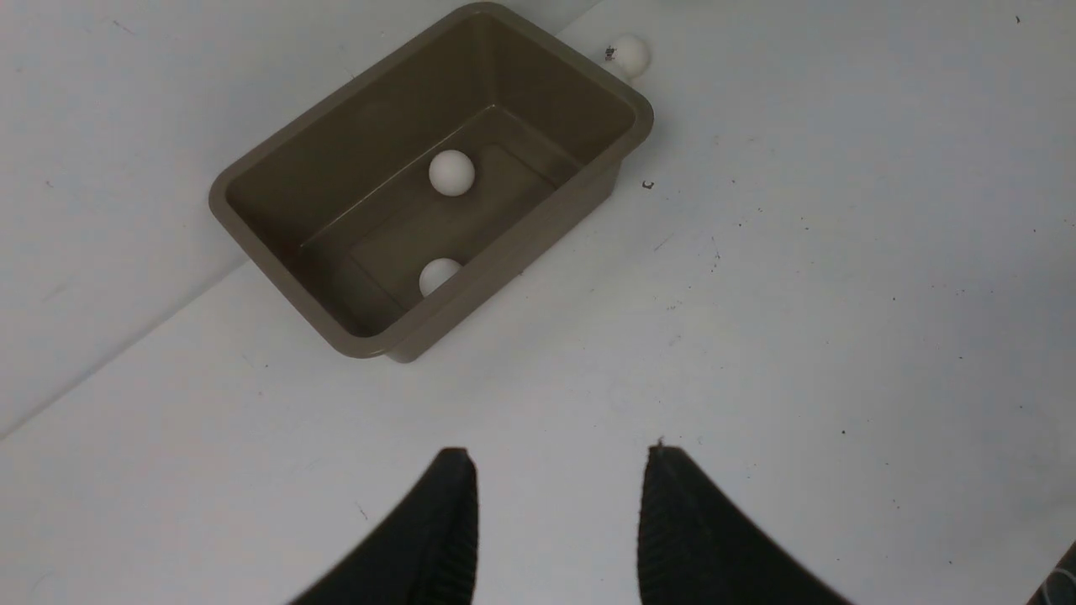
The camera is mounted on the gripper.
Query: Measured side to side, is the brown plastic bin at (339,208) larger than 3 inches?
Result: yep
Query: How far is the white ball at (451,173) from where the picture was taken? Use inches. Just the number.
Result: 25.5
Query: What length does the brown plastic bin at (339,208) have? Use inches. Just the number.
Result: 11.9
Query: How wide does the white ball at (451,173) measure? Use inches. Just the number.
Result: 1.5
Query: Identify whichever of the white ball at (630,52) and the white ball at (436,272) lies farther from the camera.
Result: white ball at (630,52)
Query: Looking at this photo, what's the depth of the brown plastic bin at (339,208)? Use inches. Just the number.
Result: 26.7
